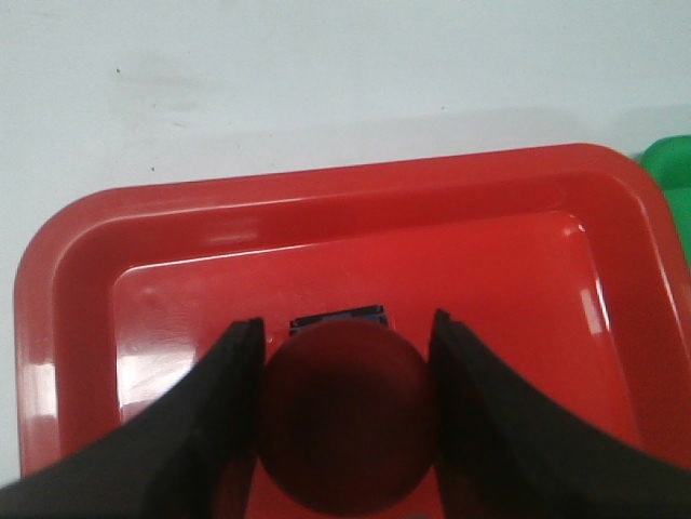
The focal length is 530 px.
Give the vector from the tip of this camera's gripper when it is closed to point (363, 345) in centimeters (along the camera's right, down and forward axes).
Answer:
(0.4, -1.2, -1.0)

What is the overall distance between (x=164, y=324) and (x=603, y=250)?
0.197m

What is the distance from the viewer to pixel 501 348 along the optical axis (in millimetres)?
236

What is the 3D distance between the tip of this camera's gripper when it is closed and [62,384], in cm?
10.6

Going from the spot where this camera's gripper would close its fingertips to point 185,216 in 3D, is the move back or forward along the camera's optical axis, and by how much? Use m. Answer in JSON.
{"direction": "forward", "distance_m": 0.078}

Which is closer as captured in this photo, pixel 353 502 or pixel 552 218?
pixel 353 502

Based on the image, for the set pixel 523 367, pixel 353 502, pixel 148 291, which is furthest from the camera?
pixel 523 367

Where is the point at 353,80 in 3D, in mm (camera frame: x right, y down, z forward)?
(3, -74, 252)

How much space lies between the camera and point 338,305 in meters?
0.225

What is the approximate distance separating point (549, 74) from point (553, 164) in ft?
0.242

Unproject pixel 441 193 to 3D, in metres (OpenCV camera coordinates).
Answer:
(0.039, -0.018, 0.216)

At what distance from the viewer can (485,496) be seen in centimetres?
8.1

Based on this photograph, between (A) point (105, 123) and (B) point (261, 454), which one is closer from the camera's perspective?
(B) point (261, 454)

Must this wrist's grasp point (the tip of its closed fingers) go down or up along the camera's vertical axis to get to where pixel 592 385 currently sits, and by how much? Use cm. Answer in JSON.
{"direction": "down", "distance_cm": 3.4}

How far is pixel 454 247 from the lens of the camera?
0.790 feet

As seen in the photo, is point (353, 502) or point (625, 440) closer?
point (353, 502)

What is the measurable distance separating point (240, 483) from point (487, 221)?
18.0 cm

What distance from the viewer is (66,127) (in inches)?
8.77

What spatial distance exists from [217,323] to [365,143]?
104 millimetres

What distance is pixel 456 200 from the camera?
0.734ft

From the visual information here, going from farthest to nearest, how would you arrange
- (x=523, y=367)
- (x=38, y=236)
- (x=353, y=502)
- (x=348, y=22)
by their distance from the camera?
(x=348, y=22) → (x=523, y=367) → (x=38, y=236) → (x=353, y=502)

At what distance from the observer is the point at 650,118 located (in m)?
0.281

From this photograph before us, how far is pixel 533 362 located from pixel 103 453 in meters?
0.208

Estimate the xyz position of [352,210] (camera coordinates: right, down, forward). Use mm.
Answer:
(3, -11, 213)

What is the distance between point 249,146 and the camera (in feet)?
0.774

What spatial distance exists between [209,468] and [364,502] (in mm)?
38

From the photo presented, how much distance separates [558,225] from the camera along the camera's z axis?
0.253 metres
